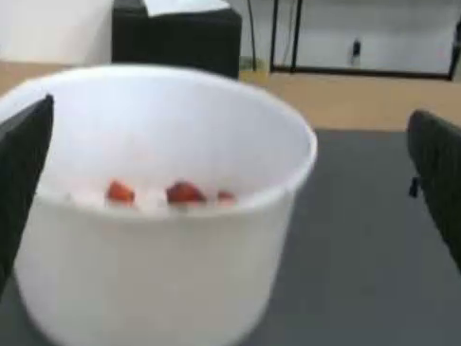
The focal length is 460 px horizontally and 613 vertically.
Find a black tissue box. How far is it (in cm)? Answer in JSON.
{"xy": [185, 40], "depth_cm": 71.9}
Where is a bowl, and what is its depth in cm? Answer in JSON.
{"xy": [151, 288], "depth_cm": 26.1}
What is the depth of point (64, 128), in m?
0.413
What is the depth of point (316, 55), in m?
3.152
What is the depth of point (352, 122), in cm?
67.7
